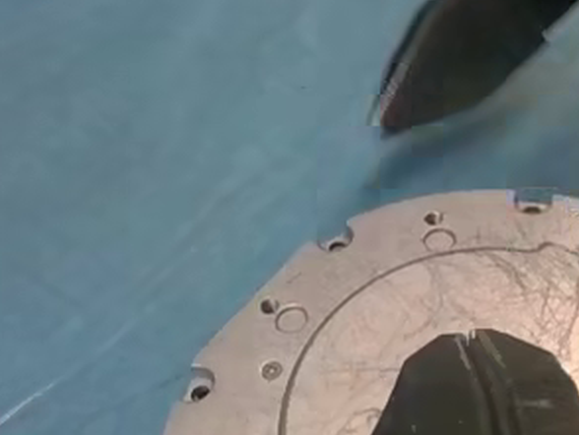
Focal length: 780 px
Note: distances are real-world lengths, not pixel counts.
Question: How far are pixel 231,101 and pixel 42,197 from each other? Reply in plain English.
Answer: Roughly 61 mm in a straight line.

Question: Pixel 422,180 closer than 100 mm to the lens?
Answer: No.

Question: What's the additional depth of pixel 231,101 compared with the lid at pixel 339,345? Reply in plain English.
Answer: Pixel 231,101 is farther by 119 mm.

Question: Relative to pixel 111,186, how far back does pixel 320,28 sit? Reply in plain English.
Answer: My estimate is 36 mm.

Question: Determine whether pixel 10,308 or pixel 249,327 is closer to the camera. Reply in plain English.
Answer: Should be pixel 249,327.

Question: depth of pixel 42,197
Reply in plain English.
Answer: Somewhere near 228 mm.

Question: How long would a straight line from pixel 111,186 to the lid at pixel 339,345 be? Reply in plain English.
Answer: Approximately 120 mm.

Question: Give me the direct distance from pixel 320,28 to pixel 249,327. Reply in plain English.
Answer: I'd say 152 mm.

